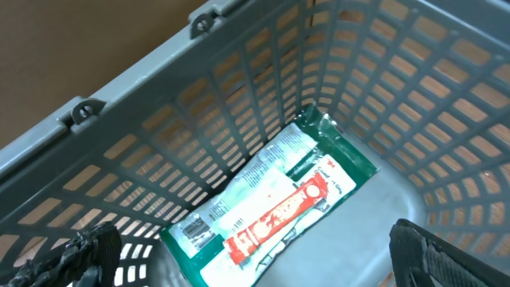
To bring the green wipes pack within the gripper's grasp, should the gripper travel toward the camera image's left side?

no

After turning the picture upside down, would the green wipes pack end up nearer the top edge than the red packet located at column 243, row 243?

no

